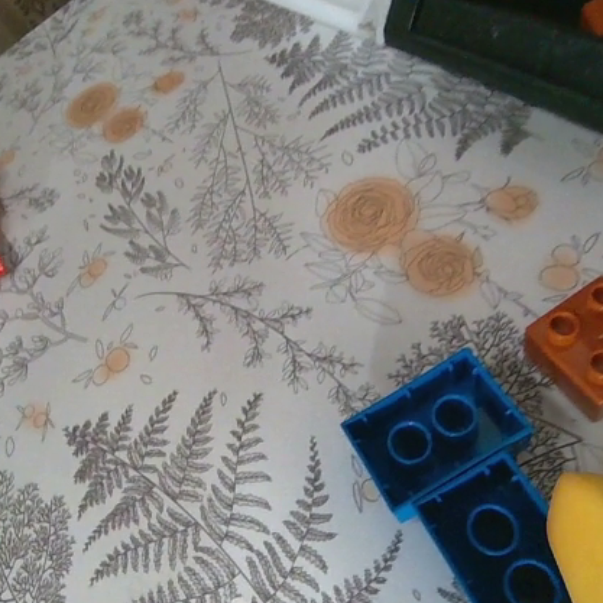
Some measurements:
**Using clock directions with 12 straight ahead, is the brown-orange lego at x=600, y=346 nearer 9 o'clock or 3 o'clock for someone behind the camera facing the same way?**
3 o'clock

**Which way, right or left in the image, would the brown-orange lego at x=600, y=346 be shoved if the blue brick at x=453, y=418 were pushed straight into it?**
right

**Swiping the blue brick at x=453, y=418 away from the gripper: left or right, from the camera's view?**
right

